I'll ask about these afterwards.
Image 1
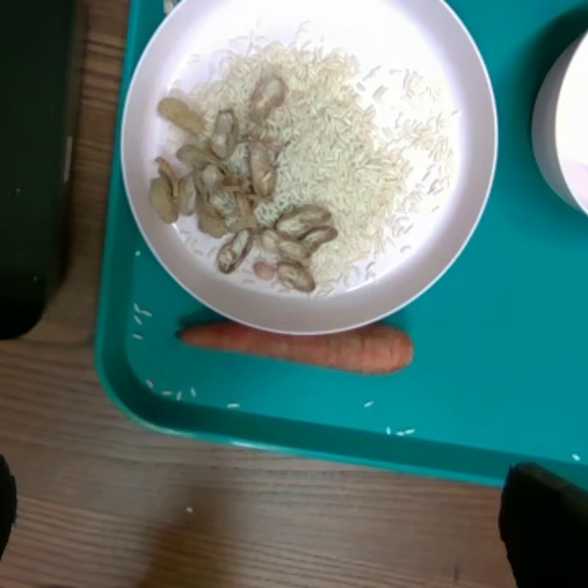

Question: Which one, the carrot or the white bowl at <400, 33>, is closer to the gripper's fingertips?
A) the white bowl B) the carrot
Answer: B

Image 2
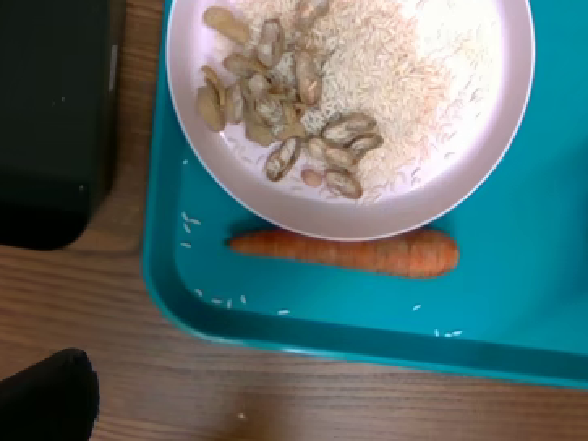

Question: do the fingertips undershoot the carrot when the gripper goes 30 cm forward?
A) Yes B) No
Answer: B

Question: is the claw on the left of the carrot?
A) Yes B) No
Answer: A

